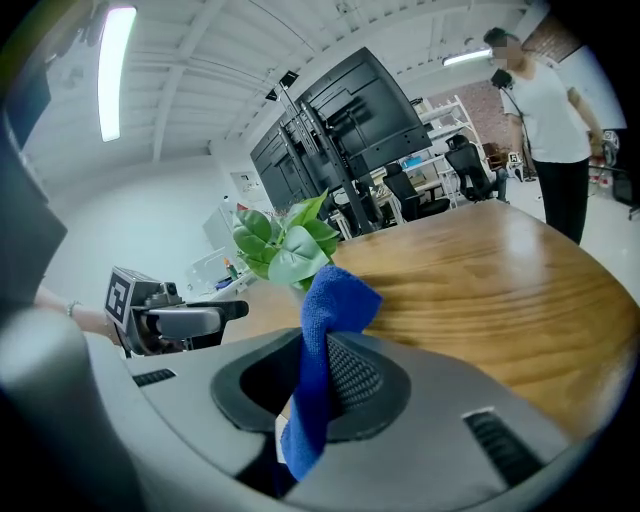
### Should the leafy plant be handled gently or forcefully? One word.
Gently

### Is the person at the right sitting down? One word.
No

### How far do you reckon the surface at (312,153) is from the blue cloth at (327,299)?
87.8cm

### What's the camera's distance to the surface at (300,372)?
8.9cm

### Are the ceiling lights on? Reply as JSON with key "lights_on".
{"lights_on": true}

